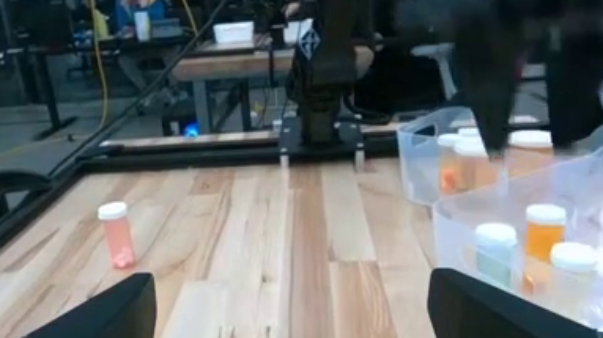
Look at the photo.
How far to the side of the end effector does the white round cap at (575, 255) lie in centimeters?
Right by 20.1 centimetres.
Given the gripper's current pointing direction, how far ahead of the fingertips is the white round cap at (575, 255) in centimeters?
19.7 centimetres.
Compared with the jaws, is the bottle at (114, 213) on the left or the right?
Left.
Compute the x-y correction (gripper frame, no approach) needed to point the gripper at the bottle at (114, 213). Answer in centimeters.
Left by 13.2 centimetres / down by 11.6 centimetres.
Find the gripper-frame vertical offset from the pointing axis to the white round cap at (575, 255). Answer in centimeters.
Down by 8.5 centimetres.
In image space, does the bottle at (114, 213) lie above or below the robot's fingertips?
Above.
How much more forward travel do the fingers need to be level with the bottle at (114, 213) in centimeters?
35.1 centimetres.
